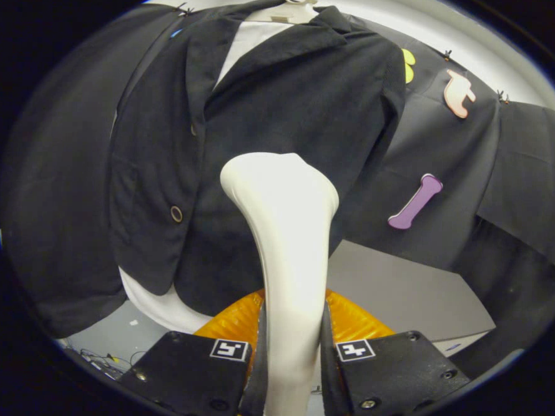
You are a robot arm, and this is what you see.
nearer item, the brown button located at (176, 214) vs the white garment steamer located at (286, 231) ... the white garment steamer
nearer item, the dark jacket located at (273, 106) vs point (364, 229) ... the dark jacket located at (273, 106)
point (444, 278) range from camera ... 40.9 cm
